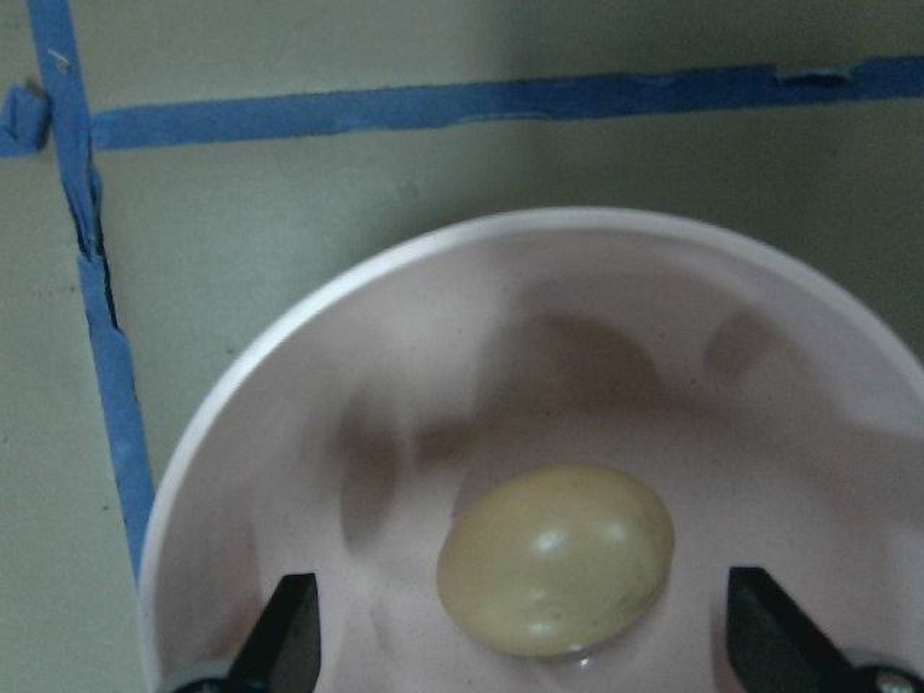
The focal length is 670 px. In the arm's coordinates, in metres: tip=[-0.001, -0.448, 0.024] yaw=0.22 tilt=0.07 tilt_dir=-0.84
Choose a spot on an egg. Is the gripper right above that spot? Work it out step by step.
Egg: at (556, 562)
Spot straight below the gripper: (517, 589)
Error right in the picture ~ 0.007 m
Error up in the picture ~ 0.011 m
Picture right, in the arm's axes = (cos(yaw), sin(yaw)) = (cos(0.22), sin(0.22)) = (0.976, 0.218)
Picture up, in the arm's axes = (-sin(yaw), cos(yaw)) = (-0.218, 0.976)
Move = error right * picture right + error up * picture up = 0.007 * (0.976, 0.218) + 0.011 * (-0.218, 0.976) = (0.004, 0.012) m
Target = tip + move = (-0.001, -0.448) + (0.004, 0.012) = (0.003, -0.436) m
Distance to move = sqrt(0.004**2 + 0.012**2) = 0.013 m
Lined up (within 0.02 m)? 0.013 < 0.02, so yes
